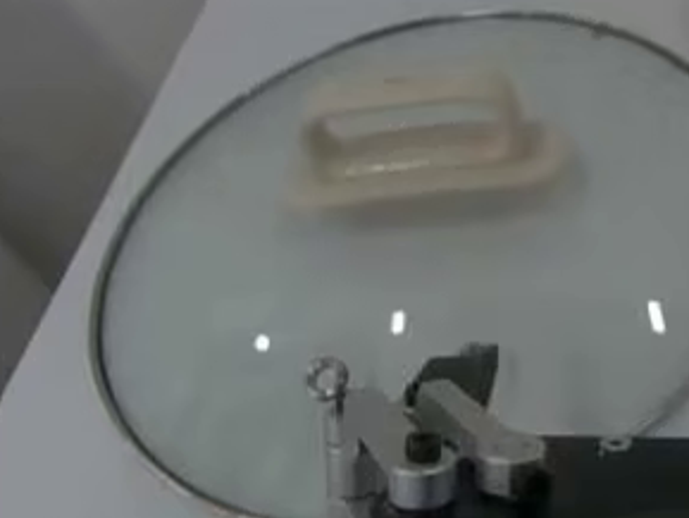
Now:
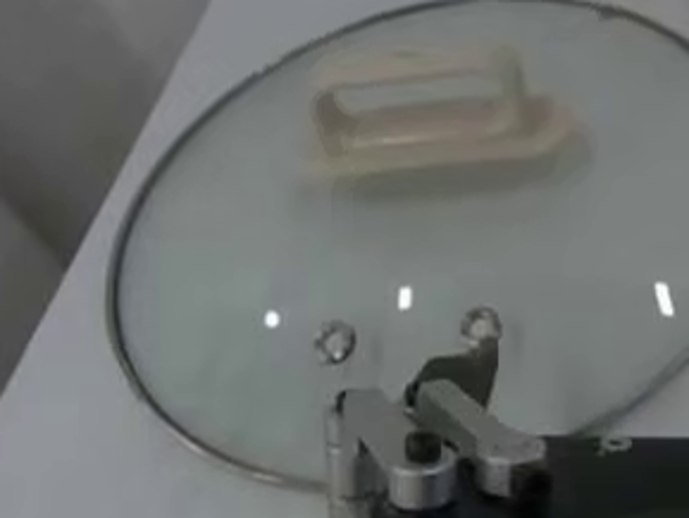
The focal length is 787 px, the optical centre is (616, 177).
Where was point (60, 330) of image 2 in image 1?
[42, 362]
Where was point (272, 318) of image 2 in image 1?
[262, 342]
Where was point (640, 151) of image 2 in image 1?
[636, 175]
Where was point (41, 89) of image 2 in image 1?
[25, 105]
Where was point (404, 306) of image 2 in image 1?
[397, 331]
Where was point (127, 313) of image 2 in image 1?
[112, 345]
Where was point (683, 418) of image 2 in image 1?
hidden
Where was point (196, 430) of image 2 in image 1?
[183, 468]
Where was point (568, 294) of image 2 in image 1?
[565, 324]
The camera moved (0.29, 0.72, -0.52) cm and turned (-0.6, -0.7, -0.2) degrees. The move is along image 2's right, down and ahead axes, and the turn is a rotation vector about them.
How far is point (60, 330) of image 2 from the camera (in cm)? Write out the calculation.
In image 1: (42, 362)
Lens distortion: too large to triangulate
Depth by eye ≈ 31.9 cm
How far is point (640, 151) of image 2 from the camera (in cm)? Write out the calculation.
In image 1: (636, 175)
Lens distortion: small
With the camera's turn undone = (636, 175) rotated by (0.6, 0.7, 0.2) degrees = (646, 167)
Disparity in y = 167 - 151 = 16 px
Pixels from centre = 167 - 177 = -10 px
Depth = (focal length × move down - pixels from centre × move ahead) / disparity = (787 × 0.72 - (-10) × (-0.52)) / 16 = (566.64 - 5.2) / 16 = 561.44 / 16 = 35.1 cm
